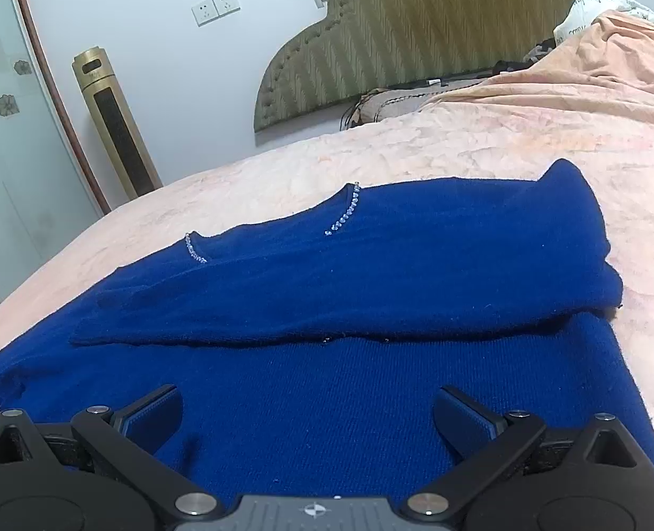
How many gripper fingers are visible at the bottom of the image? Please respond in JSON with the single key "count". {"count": 2}
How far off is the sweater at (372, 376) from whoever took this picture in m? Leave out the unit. 0.167
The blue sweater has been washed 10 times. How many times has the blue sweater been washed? The blue sweater has been washed 10 times.
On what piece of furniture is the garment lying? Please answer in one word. Bed
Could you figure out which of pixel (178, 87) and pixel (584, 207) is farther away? pixel (178, 87)
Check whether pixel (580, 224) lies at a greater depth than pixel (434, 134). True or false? False
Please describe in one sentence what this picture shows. A blue knitted sweater with sparkling trim at its neckline lies with its sleeves folded across it on a bed with pale peach bedding, while two black gripper fingers are visible in the foreground.
